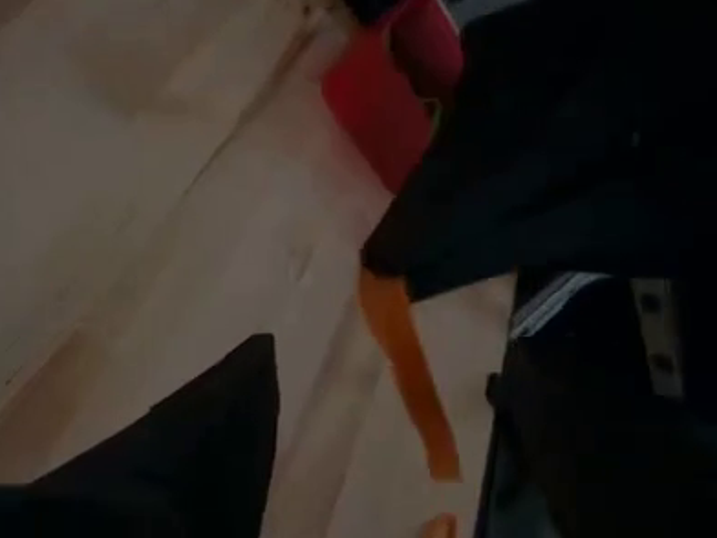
Operator: Along the viewing direction, how far away is the spot at x=483, y=269?
Robot: 114 millimetres.
Operator: From this vantage point, how far off is the spot at x=90, y=280?
Robot: 267 millimetres.
Operator: Which lies at the greater depth: the spot at x=68, y=370 or the spot at x=251, y=66?
Robot: The spot at x=251, y=66.
Operator: Estimate the real-world distance between the spot at x=77, y=312 and the spot at x=353, y=231.
Robot: 213 millimetres.
Operator: Straight-line distance, the spot at x=427, y=30 to the spot at x=90, y=280?
Robot: 352 millimetres.
Operator: Estimate the distance that separates the spot at x=483, y=269 and the spot at x=68, y=370.
Robot: 205 millimetres.
Operator: Say the depth of the spot at x=77, y=312.
Robot: 259 millimetres.
Operator: Compute the depth of the spot at x=427, y=30 in camera coordinates.
Robot: 491 millimetres.
